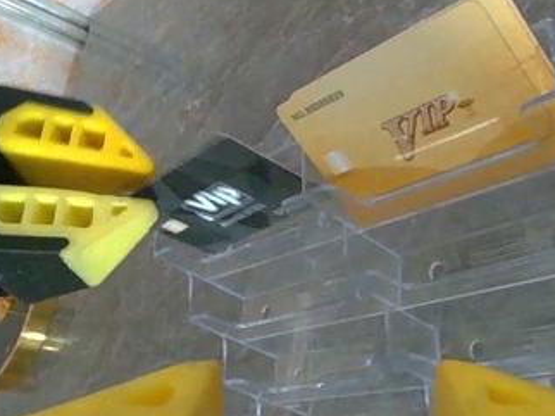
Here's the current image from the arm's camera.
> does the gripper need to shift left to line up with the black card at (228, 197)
Yes
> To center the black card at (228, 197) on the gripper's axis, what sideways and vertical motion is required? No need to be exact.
You'd move 0.04 meters left and 0.07 meters down.
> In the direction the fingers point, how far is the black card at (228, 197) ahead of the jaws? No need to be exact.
0.16 meters along the approach axis.
